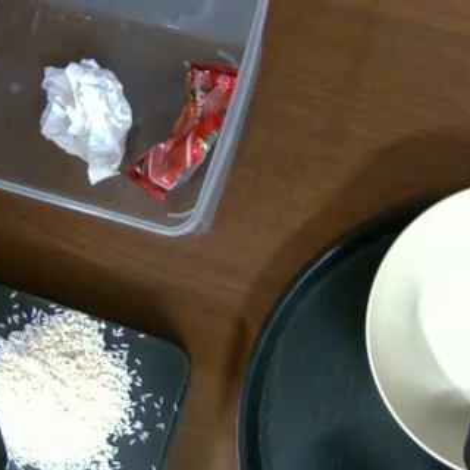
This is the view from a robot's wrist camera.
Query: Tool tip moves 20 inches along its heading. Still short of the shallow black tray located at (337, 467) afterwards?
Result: No
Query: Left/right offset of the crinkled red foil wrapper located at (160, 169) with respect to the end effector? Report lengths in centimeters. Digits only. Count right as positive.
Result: -6.1
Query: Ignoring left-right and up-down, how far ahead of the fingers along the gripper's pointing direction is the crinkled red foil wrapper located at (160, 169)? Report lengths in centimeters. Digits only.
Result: 29.5
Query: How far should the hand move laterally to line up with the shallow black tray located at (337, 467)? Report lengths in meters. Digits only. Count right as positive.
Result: +0.076
